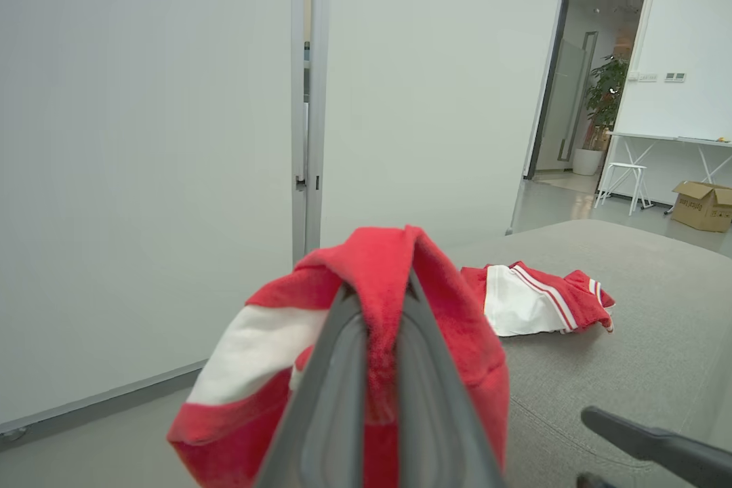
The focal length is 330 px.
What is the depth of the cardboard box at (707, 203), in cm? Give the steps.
Physical size ≈ 34.2 cm
Edge pixels: (702, 229), (711, 184)
Apparent size = √((711 − 702)² + (229 − 184)²) = 46 px
Depth = focal length × physical size ÷ apparent size = 330 × 34.2 ÷ 46 = 245.3 cm
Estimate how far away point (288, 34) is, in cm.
68.7
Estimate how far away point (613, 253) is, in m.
0.841
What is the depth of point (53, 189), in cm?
53.1
